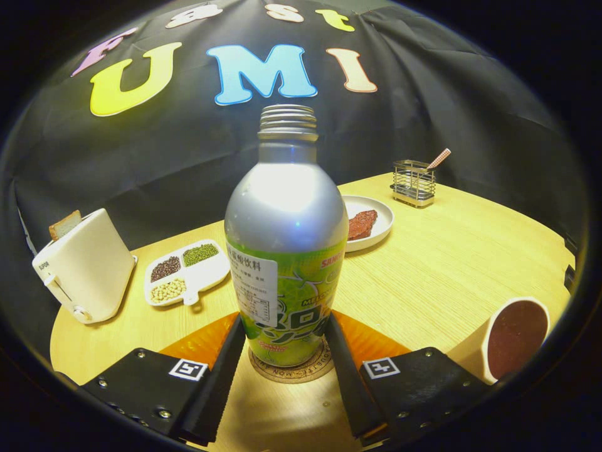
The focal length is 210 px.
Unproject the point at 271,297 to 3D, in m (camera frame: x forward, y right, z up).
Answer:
(0.089, -0.013, -0.038)

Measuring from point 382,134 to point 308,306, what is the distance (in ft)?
2.789

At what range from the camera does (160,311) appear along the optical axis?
20.8 cm

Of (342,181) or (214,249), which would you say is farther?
(342,181)

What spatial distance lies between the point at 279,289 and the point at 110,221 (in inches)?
16.14

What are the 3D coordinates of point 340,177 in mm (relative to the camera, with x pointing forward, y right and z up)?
(713, 145, 201)

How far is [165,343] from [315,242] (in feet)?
0.761

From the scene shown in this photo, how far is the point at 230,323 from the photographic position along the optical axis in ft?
0.384

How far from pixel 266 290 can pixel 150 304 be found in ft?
0.785

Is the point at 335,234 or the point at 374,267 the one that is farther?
the point at 374,267

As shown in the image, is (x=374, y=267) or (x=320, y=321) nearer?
(x=320, y=321)

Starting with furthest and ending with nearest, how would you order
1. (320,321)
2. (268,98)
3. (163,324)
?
(268,98), (163,324), (320,321)

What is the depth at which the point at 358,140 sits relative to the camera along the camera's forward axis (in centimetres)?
68.5

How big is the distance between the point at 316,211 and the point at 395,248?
0.251 m

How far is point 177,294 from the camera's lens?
0.737ft

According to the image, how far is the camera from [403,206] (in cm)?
41.7

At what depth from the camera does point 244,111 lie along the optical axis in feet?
1.579

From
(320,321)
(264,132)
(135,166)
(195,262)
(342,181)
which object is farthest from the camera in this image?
(342,181)

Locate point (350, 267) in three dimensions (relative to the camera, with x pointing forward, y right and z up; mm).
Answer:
(262, 67, -62)

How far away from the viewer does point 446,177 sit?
29.51 inches

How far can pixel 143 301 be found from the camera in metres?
0.224

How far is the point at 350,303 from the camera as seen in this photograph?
0.206 meters
